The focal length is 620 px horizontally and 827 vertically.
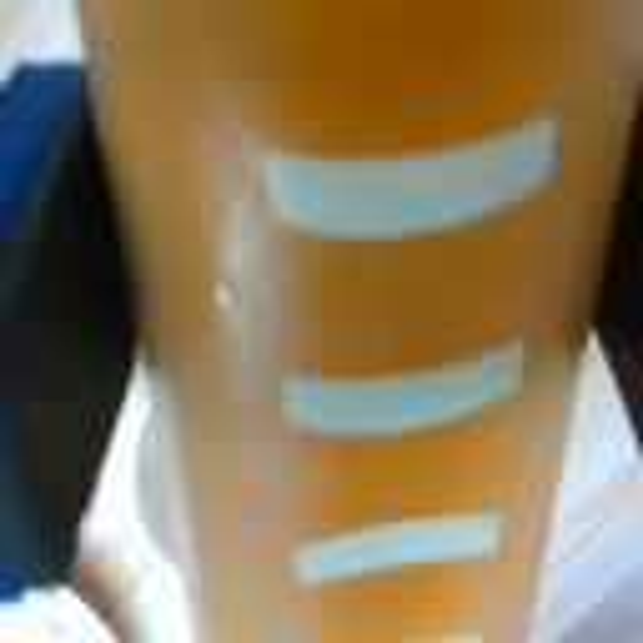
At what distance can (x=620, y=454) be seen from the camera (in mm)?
397

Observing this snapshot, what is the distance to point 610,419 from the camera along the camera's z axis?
387 mm

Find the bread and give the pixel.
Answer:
(354, 303)

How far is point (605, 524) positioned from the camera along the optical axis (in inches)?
16.25

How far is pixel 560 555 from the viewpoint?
1.363 feet

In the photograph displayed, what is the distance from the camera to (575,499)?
40.2cm

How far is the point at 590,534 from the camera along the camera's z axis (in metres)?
0.414

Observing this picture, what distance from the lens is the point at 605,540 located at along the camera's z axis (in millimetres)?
418
